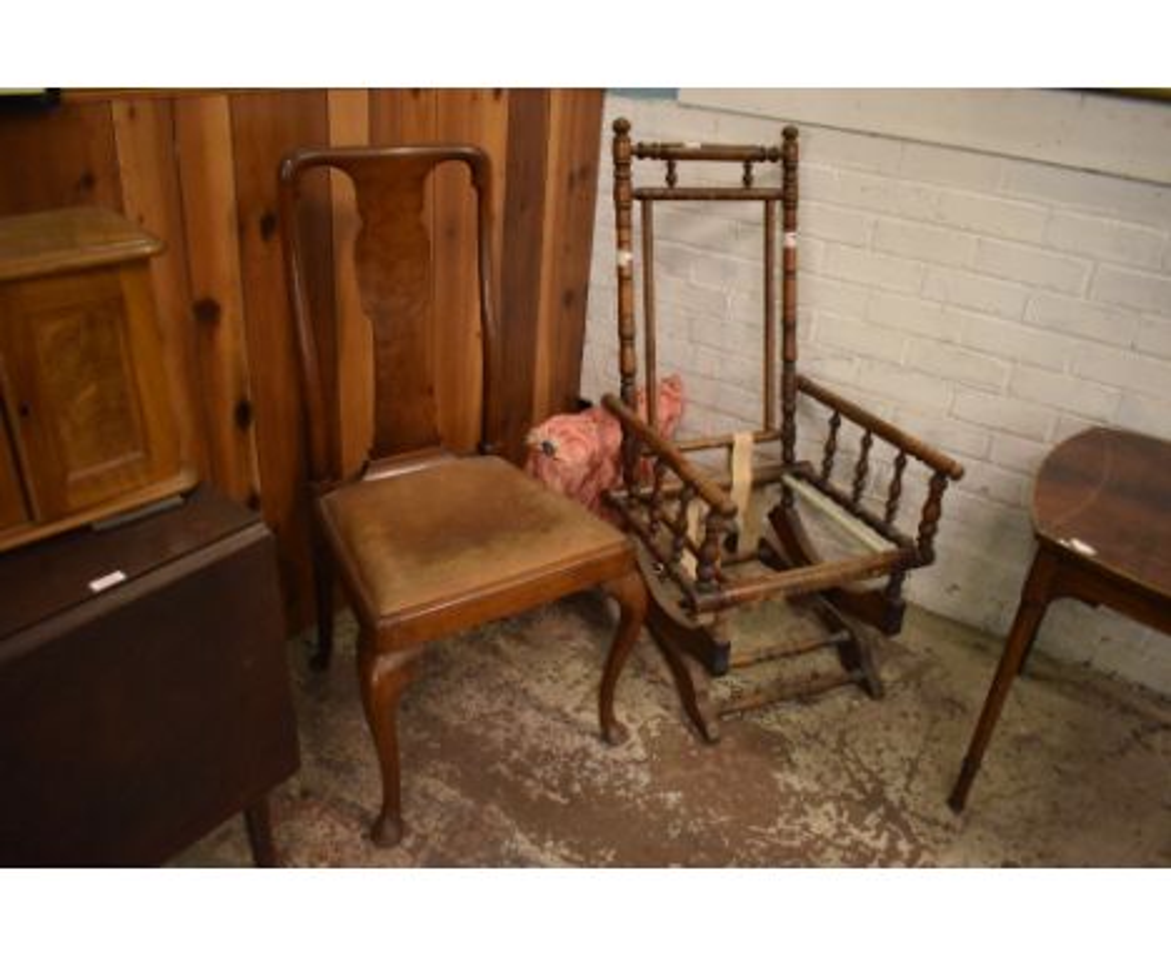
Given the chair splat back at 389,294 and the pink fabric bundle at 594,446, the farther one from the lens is the pink fabric bundle.
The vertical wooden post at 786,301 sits two hundred forty-eight centimetres from the camera.
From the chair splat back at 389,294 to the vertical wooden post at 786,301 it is seventy-five centimetres.
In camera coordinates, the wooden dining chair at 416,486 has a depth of two hundred twenty-one centimetres.
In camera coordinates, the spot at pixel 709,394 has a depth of two hundred eighty centimetres.
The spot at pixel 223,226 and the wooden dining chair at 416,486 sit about fifty centimetres from each other.
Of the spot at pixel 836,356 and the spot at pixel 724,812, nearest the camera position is the spot at pixel 724,812.
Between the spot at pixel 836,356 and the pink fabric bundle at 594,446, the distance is fifty centimetres.
